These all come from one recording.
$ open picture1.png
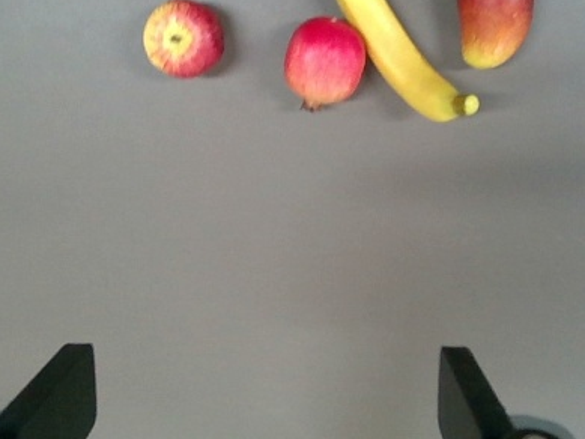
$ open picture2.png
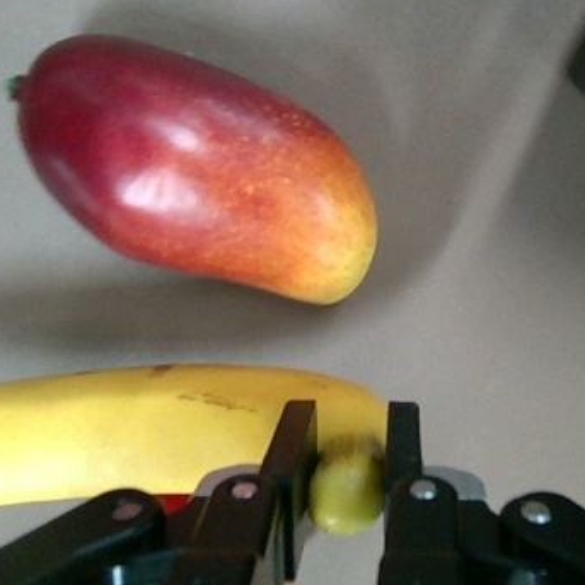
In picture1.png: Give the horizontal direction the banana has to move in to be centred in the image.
left

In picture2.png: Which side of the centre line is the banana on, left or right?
left

